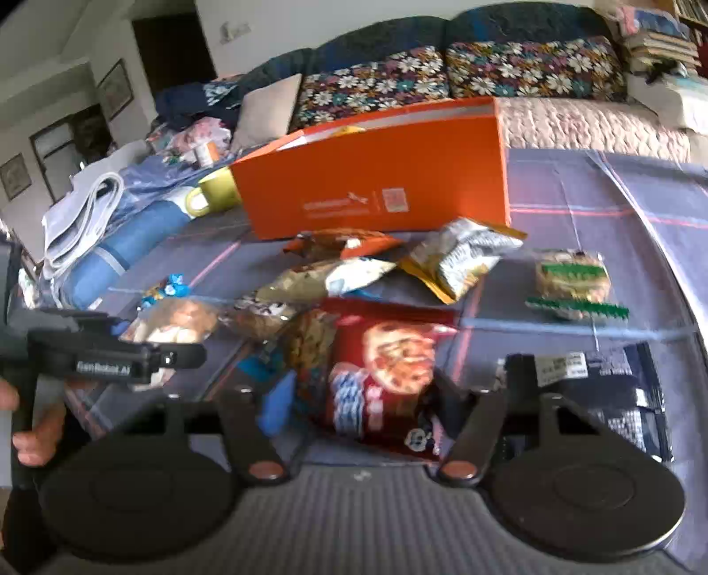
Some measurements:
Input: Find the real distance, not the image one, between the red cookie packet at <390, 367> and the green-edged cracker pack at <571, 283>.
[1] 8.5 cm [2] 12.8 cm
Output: [2]
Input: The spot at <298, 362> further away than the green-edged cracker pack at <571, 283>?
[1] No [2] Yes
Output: [1]
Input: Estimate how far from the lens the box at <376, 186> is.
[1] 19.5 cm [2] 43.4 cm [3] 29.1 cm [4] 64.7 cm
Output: [3]
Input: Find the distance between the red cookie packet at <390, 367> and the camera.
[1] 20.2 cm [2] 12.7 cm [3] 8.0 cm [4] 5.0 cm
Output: [2]
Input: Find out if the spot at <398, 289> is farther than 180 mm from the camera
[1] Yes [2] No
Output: [1]
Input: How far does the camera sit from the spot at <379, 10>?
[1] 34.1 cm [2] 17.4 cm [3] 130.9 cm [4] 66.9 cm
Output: [3]
